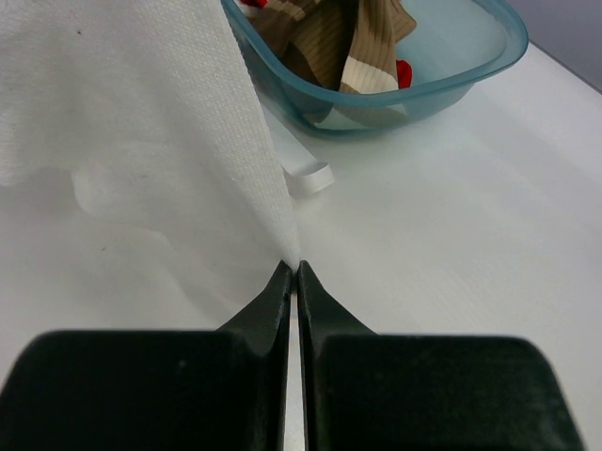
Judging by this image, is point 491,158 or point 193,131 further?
point 491,158

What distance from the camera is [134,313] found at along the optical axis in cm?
22.3

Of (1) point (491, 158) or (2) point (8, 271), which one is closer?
(2) point (8, 271)

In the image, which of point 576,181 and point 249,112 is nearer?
point 249,112

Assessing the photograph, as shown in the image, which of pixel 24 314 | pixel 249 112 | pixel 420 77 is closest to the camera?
pixel 249 112

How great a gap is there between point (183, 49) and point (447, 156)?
11.74 inches

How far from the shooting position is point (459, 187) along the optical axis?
335mm

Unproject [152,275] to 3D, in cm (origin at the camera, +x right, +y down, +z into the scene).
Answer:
(-9.6, 3.1, 23.7)

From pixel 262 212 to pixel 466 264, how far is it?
8.57 inches

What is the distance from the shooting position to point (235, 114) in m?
0.120

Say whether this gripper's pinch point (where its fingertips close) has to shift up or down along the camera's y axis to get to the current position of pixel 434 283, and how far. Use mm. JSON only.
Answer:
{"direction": "down", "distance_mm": 24}

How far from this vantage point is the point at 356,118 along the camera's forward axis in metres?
0.293

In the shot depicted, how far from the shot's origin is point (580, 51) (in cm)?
54.8

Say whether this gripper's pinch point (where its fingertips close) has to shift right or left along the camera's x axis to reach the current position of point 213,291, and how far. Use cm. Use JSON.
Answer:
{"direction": "left", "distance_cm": 5.4}

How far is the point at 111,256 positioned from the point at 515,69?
511 mm

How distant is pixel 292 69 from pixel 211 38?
0.757 feet

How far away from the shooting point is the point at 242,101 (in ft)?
0.389

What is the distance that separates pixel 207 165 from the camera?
0.137m

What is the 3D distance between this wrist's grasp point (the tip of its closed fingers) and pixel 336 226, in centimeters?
14.1

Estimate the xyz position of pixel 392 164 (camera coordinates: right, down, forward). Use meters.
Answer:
(0.082, -0.057, 0.333)

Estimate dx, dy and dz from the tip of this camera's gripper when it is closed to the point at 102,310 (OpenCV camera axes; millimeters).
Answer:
(-116, 32, 71)

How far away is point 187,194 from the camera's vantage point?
15.8cm

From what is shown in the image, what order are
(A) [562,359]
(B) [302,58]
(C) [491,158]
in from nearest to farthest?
(A) [562,359]
(B) [302,58]
(C) [491,158]

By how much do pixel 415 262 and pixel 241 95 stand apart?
209 mm

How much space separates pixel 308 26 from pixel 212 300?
0.243m

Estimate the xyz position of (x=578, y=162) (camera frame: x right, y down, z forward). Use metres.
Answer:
(0.296, -0.070, 0.392)

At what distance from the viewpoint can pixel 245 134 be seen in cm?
12.3
